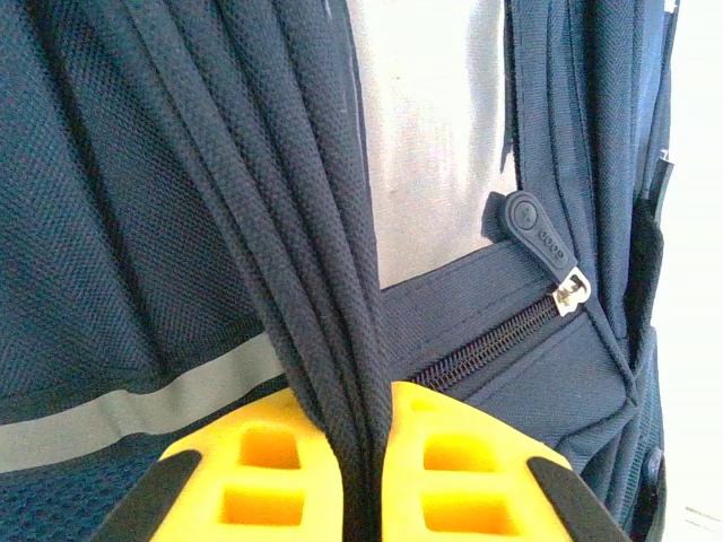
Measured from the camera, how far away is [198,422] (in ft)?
0.334

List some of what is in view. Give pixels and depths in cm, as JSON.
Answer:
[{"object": "bunched strap", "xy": [318, 250], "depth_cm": 7.2}]

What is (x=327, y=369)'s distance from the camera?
0.073 metres

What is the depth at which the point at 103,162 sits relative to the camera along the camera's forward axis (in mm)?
83

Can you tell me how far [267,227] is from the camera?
0.069 metres

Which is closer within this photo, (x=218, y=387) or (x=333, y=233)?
(x=333, y=233)

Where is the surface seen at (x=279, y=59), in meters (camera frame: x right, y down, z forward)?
(-0.012, -0.032, 0.066)

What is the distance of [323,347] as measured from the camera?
0.240 feet

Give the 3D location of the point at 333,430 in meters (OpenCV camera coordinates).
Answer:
(-0.004, 0.027, 0.075)

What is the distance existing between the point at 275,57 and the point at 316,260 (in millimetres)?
32

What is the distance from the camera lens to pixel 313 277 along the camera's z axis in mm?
73

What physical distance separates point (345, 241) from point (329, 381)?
0.077 feet

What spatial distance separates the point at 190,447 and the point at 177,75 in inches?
2.14

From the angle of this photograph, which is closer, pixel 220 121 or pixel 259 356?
pixel 220 121

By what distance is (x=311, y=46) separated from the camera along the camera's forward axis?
2.67 inches

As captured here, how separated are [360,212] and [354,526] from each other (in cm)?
5.4

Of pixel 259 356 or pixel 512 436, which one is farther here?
pixel 259 356

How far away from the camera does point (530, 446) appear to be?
0.068m
